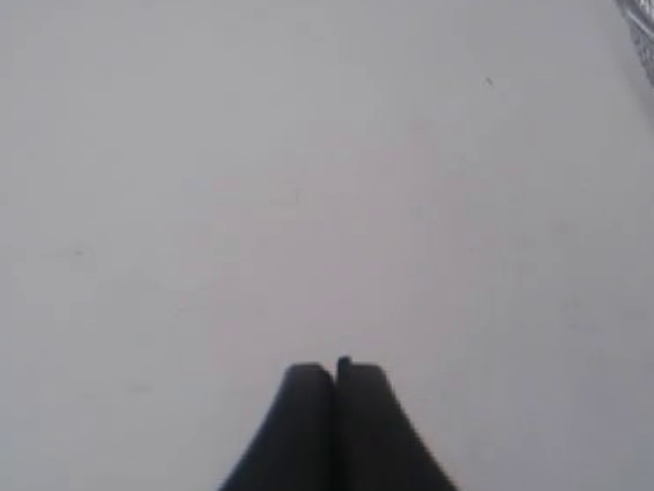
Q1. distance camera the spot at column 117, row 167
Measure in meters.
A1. 0.364 meters

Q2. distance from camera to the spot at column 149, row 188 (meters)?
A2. 0.354 meters

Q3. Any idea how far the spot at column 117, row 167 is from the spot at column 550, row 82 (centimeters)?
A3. 20.5 centimeters

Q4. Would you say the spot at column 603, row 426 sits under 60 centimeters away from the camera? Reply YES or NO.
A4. YES

